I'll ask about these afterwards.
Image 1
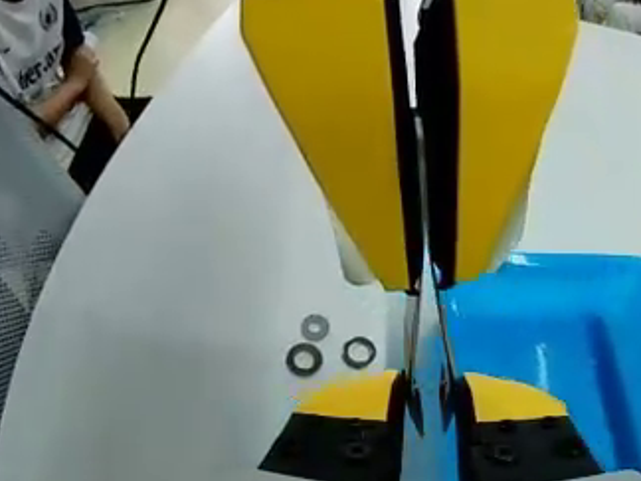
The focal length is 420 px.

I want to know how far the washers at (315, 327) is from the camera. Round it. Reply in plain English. It's roughly 0.23 m from the lens.
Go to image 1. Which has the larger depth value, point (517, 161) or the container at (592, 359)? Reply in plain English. That's the container at (592, 359).
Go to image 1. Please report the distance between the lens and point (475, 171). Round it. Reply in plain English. It's roughly 0.06 m from the lens.
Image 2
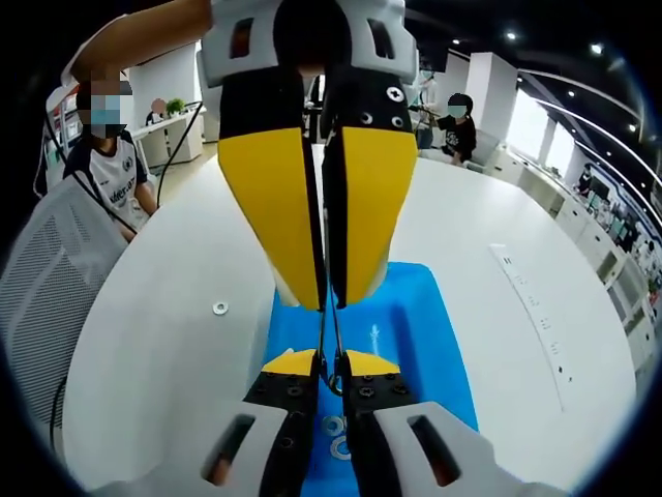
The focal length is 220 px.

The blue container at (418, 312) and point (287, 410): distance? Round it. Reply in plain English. Looks like 0.14 m.
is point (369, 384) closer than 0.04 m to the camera no
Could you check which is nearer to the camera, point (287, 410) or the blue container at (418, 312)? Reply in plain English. That's point (287, 410).
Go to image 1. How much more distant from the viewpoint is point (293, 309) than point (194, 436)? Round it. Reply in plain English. Just about 0.05 m.
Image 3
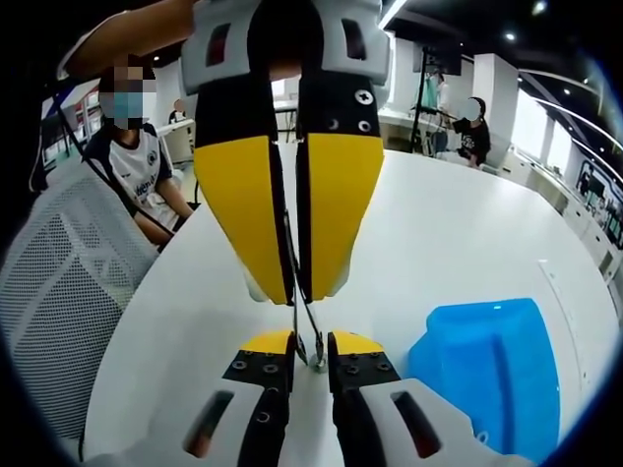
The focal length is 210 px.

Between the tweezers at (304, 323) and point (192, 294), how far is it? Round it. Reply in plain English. roughly 0.11 m
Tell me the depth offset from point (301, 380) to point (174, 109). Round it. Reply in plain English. 2.63 m farther.
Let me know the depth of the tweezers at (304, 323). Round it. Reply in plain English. The tweezers at (304, 323) sits about 0.15 m away.
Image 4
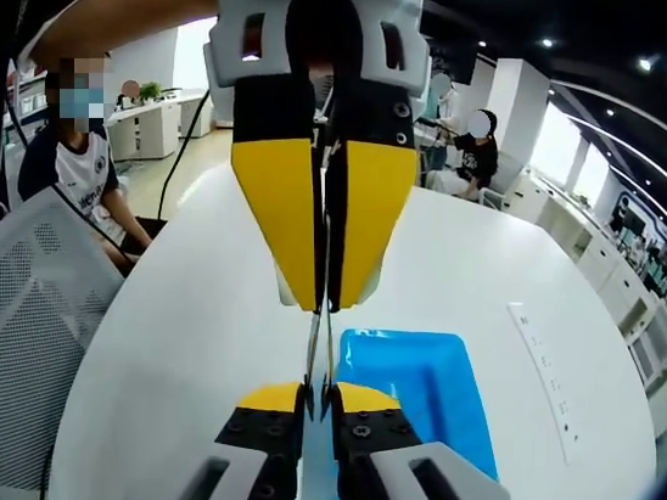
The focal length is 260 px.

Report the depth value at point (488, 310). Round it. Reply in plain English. 0.34 m.
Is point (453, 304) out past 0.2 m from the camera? yes
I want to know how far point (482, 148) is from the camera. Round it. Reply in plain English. Looks like 1.73 m.
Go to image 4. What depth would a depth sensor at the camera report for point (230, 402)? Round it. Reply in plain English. Roughly 0.18 m from the viewpoint.
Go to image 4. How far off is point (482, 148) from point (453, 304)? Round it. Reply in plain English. Straight line: 1.96 m.
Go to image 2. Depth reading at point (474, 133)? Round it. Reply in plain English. Roughly 1.48 m from the viewpoint.
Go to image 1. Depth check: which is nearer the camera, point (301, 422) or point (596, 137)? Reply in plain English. Point (301, 422) sits closer.
